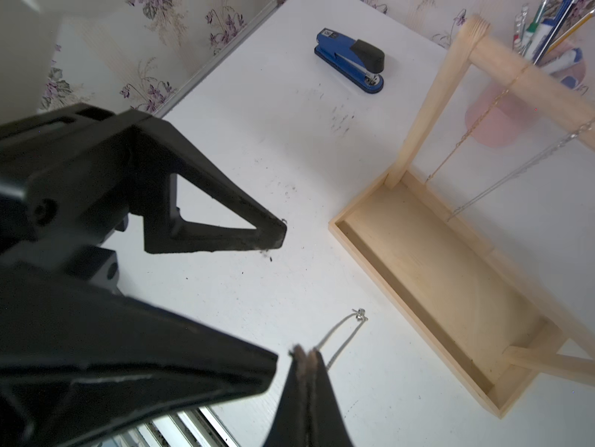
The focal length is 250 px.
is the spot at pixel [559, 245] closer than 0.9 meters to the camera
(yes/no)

yes

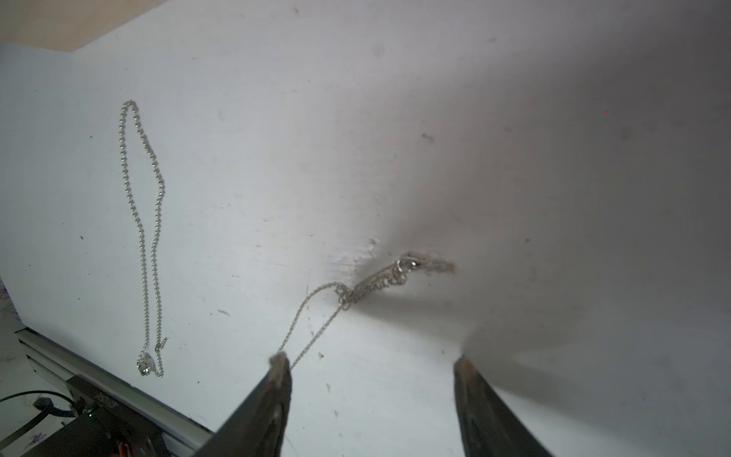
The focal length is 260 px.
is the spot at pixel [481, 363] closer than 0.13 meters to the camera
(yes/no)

yes

